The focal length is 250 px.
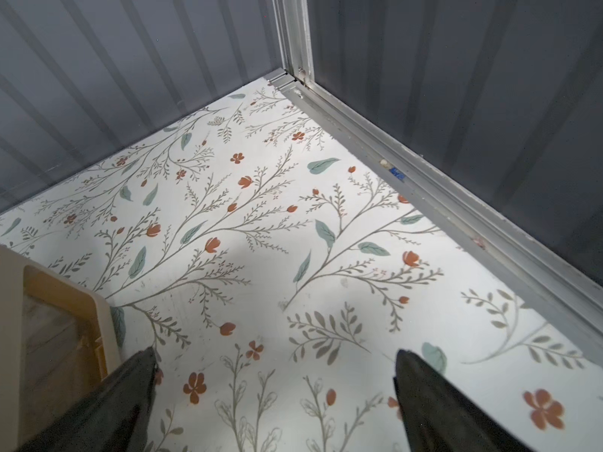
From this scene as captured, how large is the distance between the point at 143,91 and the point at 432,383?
43.9 centimetres

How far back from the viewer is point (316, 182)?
252 millimetres

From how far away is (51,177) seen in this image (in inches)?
13.59

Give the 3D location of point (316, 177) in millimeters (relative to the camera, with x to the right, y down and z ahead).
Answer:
(13, -45, 255)

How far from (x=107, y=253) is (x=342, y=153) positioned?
0.26m

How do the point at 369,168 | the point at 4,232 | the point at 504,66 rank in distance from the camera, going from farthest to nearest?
the point at 4,232 → the point at 369,168 → the point at 504,66

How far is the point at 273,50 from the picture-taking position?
1.339 ft

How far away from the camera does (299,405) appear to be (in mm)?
157

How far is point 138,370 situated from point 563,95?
0.879 feet

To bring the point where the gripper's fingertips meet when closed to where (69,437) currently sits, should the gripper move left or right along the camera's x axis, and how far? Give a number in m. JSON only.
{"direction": "left", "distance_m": 0.042}

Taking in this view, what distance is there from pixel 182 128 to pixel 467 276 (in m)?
0.36

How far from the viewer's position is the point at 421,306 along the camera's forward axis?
179 millimetres

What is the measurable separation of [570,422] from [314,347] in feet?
0.42

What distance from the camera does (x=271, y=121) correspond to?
1.035 ft

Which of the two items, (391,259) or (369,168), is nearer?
(391,259)

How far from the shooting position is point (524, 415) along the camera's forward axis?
14.4 cm

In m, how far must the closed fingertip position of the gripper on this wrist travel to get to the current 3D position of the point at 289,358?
0.08

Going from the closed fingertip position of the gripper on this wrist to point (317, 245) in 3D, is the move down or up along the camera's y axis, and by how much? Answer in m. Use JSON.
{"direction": "up", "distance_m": 0.034}

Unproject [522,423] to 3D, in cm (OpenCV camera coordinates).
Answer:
(11.2, 9.4, 14.3)

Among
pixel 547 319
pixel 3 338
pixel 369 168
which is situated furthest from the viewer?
pixel 369 168

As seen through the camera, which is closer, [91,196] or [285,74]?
[91,196]

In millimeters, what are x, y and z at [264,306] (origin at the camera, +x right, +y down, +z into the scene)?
(-29, 57, 193)

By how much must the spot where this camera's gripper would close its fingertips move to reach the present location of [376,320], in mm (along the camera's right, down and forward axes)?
(58, 10, 82)

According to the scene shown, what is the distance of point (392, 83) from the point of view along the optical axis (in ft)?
0.95

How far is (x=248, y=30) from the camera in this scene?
1.216 ft

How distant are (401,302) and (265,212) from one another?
134 mm

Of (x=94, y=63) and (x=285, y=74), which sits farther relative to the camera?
(x=285, y=74)
